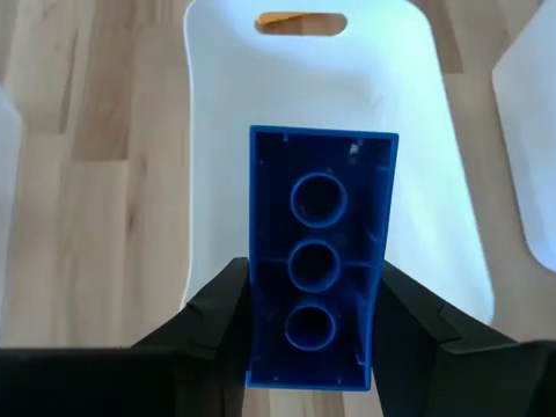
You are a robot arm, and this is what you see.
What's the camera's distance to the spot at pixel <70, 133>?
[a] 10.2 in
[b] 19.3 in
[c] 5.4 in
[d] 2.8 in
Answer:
a
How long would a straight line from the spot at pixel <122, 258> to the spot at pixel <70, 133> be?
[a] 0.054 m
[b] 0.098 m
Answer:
b
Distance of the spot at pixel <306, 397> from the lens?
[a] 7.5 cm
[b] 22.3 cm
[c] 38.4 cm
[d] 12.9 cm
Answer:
b
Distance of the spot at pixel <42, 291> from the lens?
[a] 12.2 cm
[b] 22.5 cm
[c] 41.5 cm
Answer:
b
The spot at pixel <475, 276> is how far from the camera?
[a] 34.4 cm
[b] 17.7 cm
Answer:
b
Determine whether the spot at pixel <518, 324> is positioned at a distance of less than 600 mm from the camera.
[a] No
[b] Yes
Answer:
b
